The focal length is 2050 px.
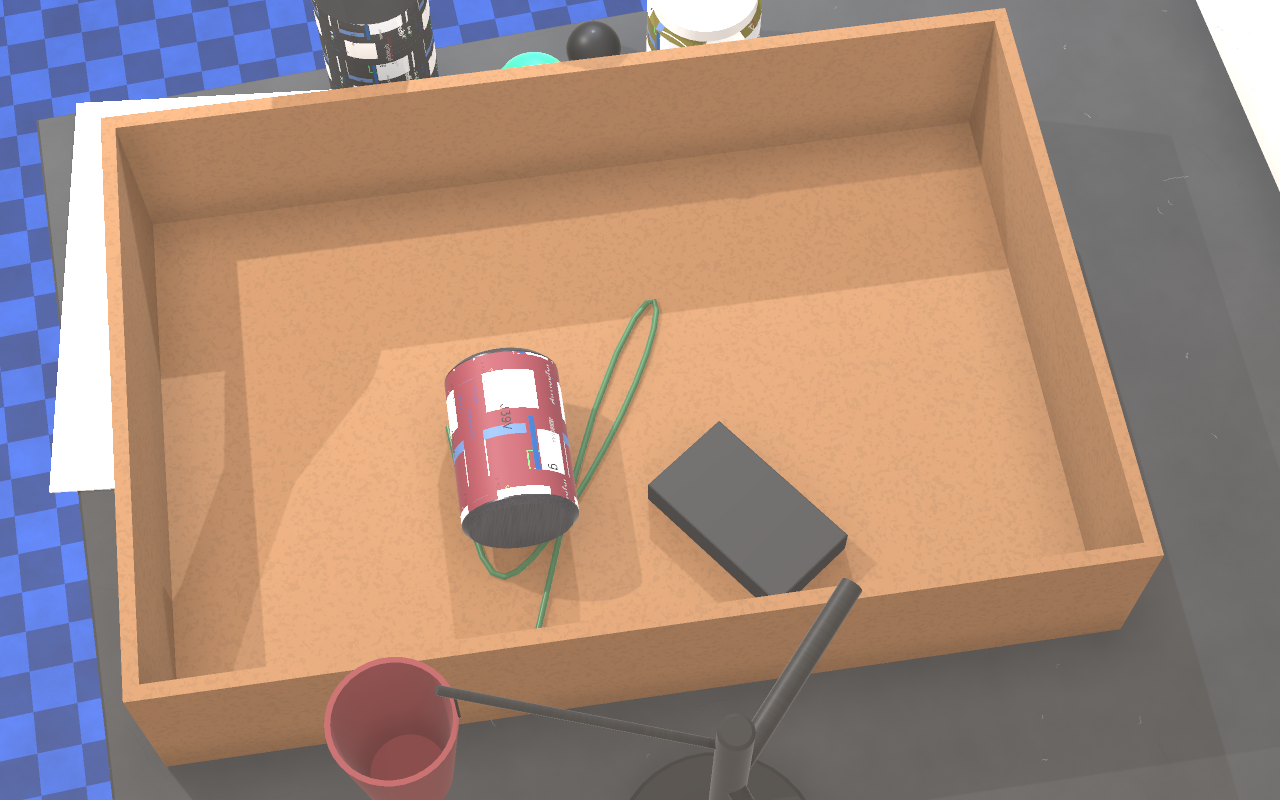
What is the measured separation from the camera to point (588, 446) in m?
1.35

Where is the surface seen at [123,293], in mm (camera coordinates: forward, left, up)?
(1272, 320, 66)

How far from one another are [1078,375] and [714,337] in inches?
9.82

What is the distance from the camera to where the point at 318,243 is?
142.2 centimetres

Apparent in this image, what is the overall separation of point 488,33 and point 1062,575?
1546mm

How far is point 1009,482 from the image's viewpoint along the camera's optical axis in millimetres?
1340

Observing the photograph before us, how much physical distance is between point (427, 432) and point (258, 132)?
227 millimetres

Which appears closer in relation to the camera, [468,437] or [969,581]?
[969,581]

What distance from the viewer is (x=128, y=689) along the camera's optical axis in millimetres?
1151

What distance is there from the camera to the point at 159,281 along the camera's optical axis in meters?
1.41

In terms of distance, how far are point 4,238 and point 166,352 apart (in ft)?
3.75

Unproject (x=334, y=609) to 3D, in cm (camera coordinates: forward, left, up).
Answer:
(129.8, 19.3, -13.3)

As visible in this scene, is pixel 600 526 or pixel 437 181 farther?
pixel 437 181

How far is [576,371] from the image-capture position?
137.7 cm

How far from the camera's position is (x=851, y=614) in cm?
119.9

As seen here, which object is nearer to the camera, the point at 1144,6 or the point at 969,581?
the point at 969,581

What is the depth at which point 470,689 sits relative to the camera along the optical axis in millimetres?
1214
